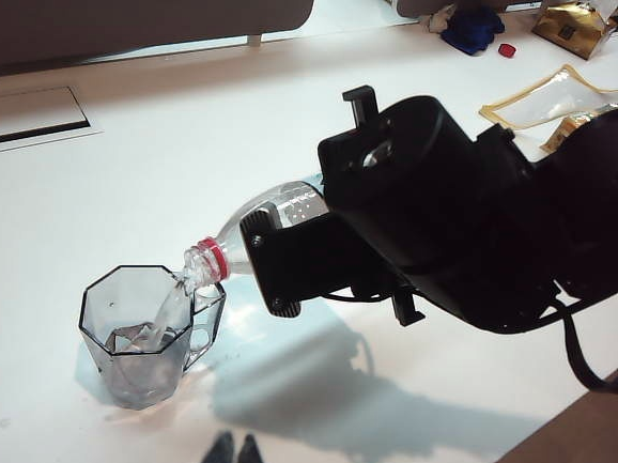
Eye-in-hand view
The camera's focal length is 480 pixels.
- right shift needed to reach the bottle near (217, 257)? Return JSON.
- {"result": false}
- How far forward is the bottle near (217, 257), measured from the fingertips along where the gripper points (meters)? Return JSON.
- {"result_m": 0.234}
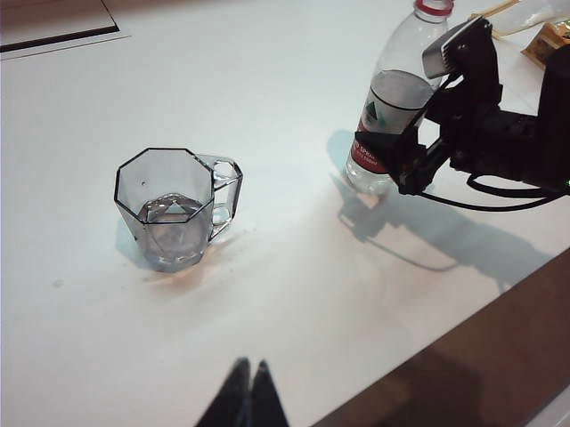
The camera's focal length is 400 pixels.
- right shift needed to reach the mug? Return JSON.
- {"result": false}
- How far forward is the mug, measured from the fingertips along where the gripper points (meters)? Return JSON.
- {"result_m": 0.301}
